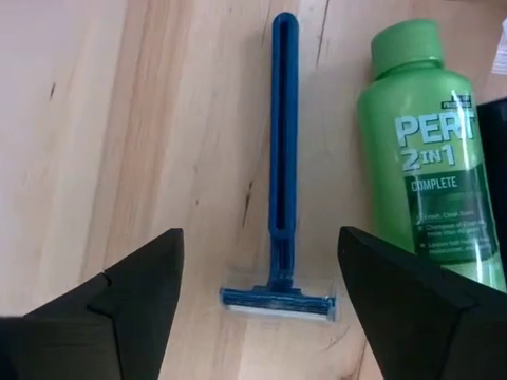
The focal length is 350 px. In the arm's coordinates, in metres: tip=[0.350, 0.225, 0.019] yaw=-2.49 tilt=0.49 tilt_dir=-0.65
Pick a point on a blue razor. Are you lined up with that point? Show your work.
Blue razor: pixel (282, 168)
Going straight down, the gripper lands at: (271, 244)
Error right in the image: about 0.004 m
Error up in the image: about 0.028 m
Image right, in the arm's axes = (cos(yaw), sin(yaw)) = (cos(-2.49), sin(-2.49)) = (-0.795, -0.606)
Image up, in the arm's axes = (-sin(yaw), cos(yaw)) = (0.606, -0.795)
Move = error right * image right + error up * image up = 0.004 * (-0.795, -0.606) + 0.028 * (0.606, -0.795) = (0.014, -0.025) m
Goal = tip + move = (0.350, 0.225) + (0.014, -0.025) = (0.364, 0.200) m
Length of the move = sqrt(0.014^2 + (-0.025)^2) = 0.029 m
Lined up (within 0.02 m)? 0.029 >= 0.02, so no
